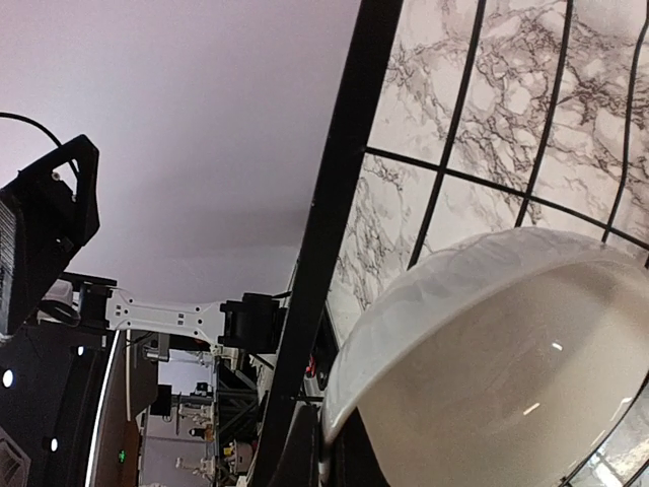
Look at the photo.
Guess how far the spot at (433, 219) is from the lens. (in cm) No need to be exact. Around 31cm
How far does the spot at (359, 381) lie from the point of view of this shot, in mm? Around 70mm
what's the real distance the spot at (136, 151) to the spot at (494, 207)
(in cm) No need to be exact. Around 53cm
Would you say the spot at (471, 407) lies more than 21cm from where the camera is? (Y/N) N
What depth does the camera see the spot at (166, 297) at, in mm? Around 714mm
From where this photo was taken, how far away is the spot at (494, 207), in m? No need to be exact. Around 0.23m
